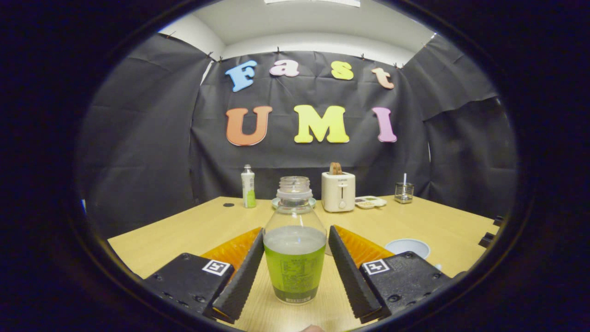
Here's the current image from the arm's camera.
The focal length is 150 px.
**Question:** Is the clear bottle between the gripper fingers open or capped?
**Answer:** Open

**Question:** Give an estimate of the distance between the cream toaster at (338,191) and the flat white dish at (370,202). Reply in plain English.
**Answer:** Straight-line distance, the cream toaster at (338,191) to the flat white dish at (370,202): 21.2 cm.

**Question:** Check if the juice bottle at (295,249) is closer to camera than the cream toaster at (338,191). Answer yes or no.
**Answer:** Yes.

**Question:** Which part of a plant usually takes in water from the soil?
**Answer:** The roots

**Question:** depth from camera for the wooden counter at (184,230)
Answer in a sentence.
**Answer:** Judging by eye, the wooden counter at (184,230) is 30.2 cm from the camera.

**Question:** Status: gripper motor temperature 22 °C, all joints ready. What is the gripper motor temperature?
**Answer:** 22 °C

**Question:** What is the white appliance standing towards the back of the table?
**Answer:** A toaster

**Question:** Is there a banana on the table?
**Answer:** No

